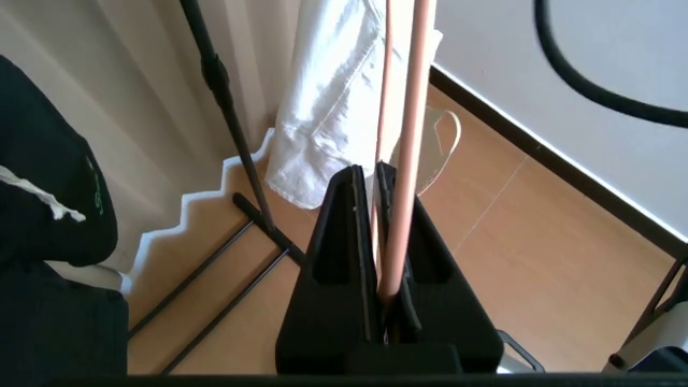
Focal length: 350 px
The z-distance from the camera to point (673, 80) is 0.93 m.
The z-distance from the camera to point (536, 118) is 1.31 m.
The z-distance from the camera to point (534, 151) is 1.40 m.
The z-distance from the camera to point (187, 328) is 1.12 m.
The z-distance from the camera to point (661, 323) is 0.30 m.
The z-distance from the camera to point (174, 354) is 1.09 m.
